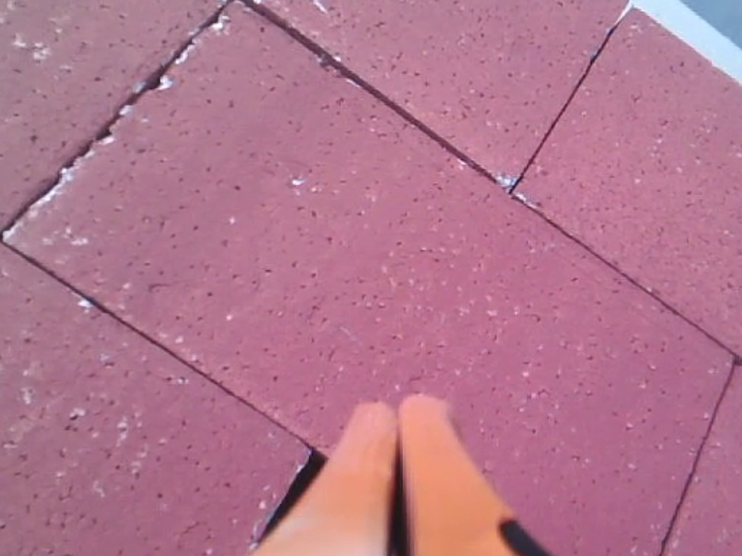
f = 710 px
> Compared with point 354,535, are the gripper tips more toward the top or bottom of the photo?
top
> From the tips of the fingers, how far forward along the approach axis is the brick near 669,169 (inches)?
7.4 inches
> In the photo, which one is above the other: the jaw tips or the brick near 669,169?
the brick near 669,169
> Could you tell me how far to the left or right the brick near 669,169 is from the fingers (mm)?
right 112 millimeters
